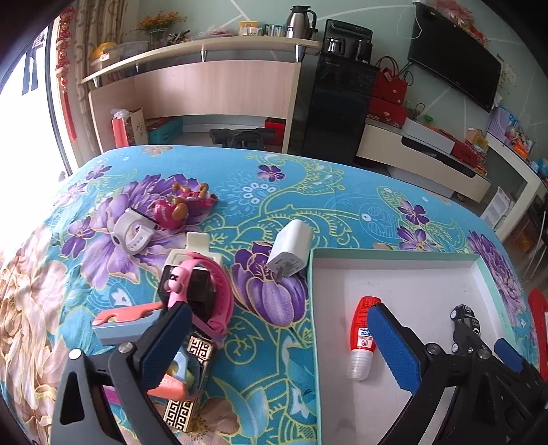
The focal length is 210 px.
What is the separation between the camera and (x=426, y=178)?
123.4 centimetres

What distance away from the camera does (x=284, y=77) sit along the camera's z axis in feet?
3.256

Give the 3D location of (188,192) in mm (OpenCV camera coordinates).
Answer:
(-114, -62, 245)

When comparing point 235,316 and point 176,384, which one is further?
point 235,316

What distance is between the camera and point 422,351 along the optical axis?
6.2 cm

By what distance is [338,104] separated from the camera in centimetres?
95.0

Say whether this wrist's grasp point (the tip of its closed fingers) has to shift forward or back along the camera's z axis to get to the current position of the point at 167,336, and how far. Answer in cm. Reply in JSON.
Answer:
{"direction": "back", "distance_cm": 5.3}

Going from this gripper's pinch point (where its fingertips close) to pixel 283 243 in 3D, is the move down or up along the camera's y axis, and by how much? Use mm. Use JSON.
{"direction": "up", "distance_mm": 33}

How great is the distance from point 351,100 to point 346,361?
3.972 feet

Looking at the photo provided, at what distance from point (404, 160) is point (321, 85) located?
71.7 cm

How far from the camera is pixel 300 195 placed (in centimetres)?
29.1

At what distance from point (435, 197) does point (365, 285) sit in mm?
311

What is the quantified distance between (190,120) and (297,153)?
92.5 cm

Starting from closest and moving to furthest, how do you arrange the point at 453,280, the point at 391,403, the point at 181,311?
the point at 181,311 < the point at 391,403 < the point at 453,280

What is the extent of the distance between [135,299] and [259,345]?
5.03 inches

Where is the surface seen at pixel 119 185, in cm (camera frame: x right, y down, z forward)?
(-27.6, -9.8, 28.0)

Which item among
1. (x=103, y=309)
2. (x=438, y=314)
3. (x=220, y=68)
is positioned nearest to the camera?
(x=103, y=309)

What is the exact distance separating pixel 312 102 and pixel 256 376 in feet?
4.004

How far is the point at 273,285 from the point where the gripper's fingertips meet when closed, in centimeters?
7.4

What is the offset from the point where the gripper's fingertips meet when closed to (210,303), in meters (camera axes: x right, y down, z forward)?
(-0.051, 0.012, 0.019)

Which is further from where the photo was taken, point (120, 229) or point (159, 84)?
point (159, 84)

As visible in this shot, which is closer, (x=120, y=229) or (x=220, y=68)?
(x=120, y=229)

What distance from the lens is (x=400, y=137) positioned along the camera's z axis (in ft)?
3.375

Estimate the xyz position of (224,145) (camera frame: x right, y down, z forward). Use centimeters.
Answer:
(-32.3, -58.4, 115.4)

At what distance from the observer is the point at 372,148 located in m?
1.131

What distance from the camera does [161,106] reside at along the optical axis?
113.9cm

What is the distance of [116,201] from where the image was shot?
0.830 feet
